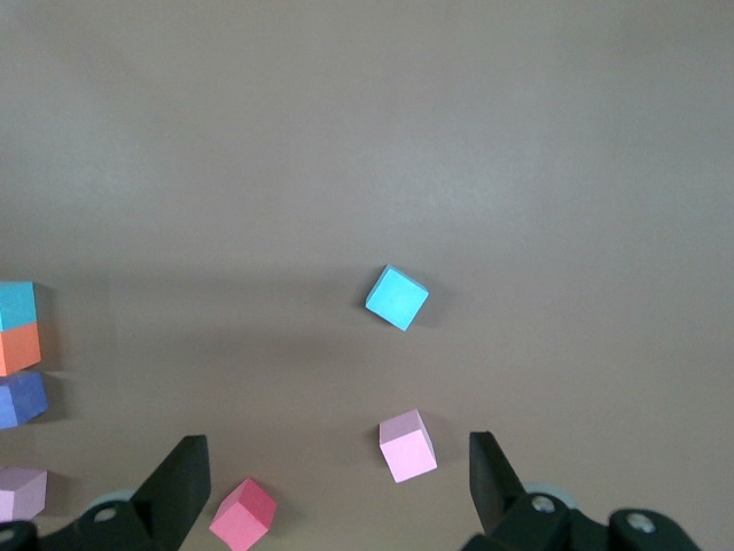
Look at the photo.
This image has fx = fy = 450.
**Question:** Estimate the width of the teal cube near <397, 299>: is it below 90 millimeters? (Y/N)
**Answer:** Y

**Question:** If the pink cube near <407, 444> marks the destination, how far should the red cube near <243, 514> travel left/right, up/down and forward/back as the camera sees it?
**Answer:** right by 223 millimeters, up by 105 millimeters, back by 19 millimeters

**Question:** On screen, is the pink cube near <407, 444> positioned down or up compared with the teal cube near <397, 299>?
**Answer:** down

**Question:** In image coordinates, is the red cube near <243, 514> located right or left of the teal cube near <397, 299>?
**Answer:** left

